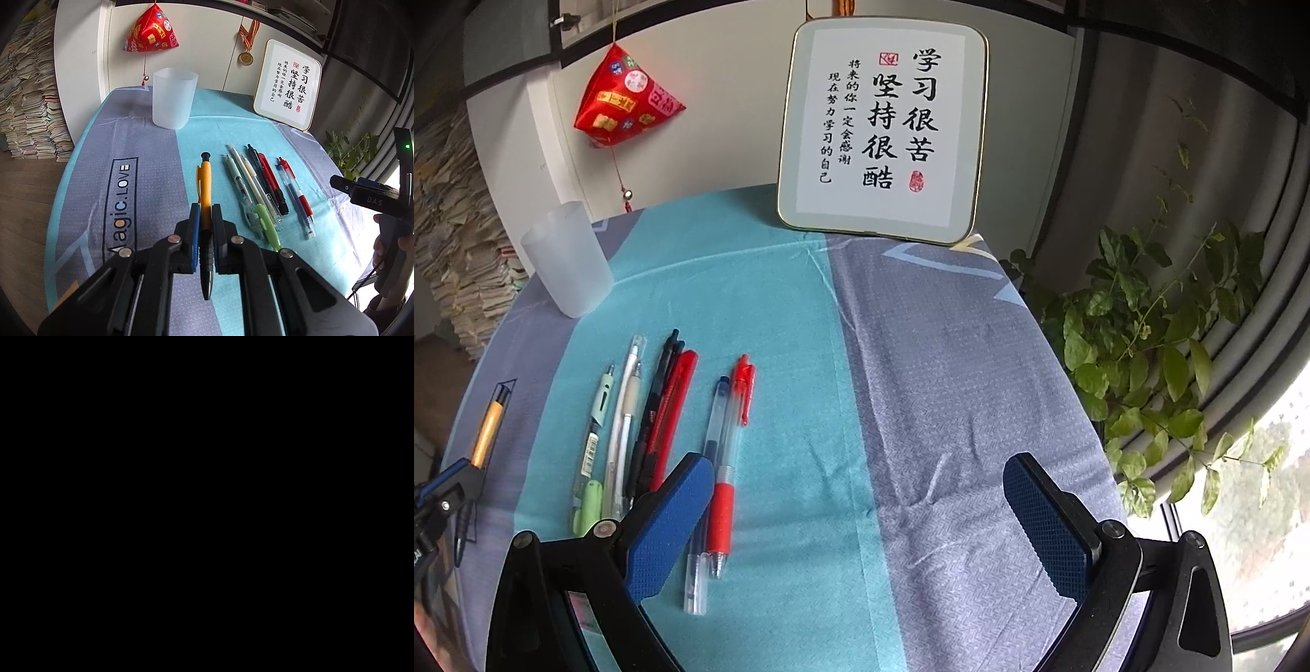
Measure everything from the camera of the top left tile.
**Question:** Judging from the image, how far is the spot at column 202, row 33 from the orange pen seen at column 206, row 186, in centimetres? Answer in a sentence.
**Answer:** As the crow flies, the spot at column 202, row 33 to the orange pen seen at column 206, row 186 is 63cm.

**Question:** I need to know which is nearer the camera, the orange pen seen at column 206, row 186 or the spot at column 181, row 95. Answer in a sentence.
**Answer:** Of the orange pen seen at column 206, row 186 and the spot at column 181, row 95, the shallower in depth is the orange pen seen at column 206, row 186.

**Question:** What is the distance between the camera and the spot at column 224, row 34, in centimetres? Answer in a sentence.
**Answer:** The scene depth at the spot at column 224, row 34 is 46cm.

